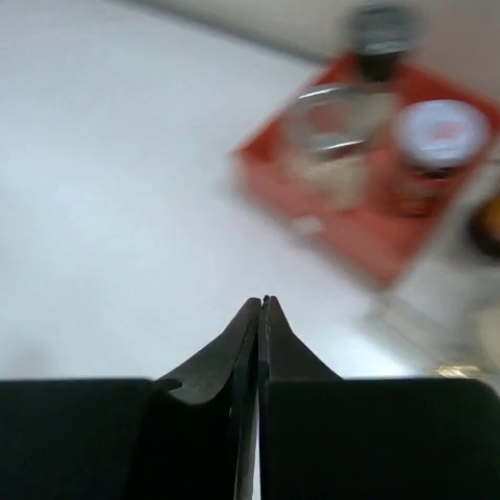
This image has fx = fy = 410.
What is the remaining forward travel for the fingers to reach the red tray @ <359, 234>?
Roughly 0.139 m ahead of the tips.

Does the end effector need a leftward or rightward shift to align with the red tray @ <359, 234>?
I'm going with right.

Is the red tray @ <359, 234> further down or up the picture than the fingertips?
The red tray @ <359, 234> is further up in the picture.

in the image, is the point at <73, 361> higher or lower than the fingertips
The point at <73, 361> is lower in the image.

